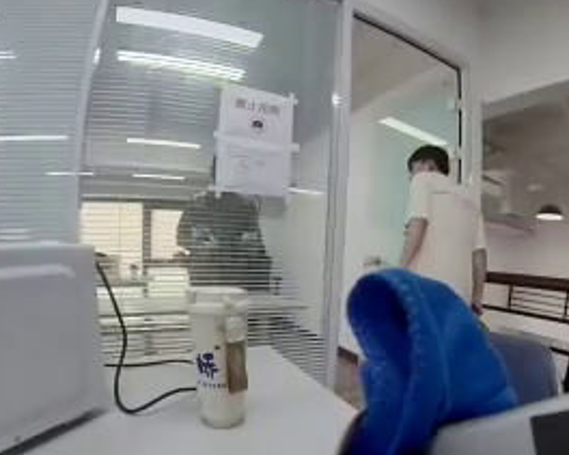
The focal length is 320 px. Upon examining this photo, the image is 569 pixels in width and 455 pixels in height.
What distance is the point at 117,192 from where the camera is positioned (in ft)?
3.856

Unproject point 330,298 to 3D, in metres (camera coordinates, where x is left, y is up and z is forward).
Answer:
(-0.216, -0.323, 1.467)

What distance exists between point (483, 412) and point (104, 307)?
1.252m

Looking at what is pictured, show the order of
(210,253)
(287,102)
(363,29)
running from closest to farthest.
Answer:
(210,253) < (287,102) < (363,29)

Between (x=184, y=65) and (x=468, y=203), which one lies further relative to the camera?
(x=468, y=203)

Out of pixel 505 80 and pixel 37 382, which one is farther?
pixel 505 80

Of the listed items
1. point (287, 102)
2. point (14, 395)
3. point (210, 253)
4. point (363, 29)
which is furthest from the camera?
point (363, 29)

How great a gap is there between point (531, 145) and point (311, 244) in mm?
3966

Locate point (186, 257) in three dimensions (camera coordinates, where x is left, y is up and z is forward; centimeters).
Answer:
(38.4, -10.8, 125.7)

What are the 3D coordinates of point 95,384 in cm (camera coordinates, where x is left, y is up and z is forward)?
(27.9, -21.2, 39.5)

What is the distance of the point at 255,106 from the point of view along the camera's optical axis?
139.6 centimetres

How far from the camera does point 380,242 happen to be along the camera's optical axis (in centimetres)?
195.8

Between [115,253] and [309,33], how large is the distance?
51.95 inches

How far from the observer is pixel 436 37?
191.9 centimetres

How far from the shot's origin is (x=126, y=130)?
1201 mm

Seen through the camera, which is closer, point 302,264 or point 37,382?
point 37,382

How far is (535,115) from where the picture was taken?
129.64 inches

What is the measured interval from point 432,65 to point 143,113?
1796mm

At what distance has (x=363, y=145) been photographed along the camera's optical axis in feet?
6.092

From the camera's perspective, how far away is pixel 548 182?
372.0cm

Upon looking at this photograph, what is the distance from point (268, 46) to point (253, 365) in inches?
54.13

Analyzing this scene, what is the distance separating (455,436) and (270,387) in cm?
50.6

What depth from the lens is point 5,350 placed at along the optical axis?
0.945ft
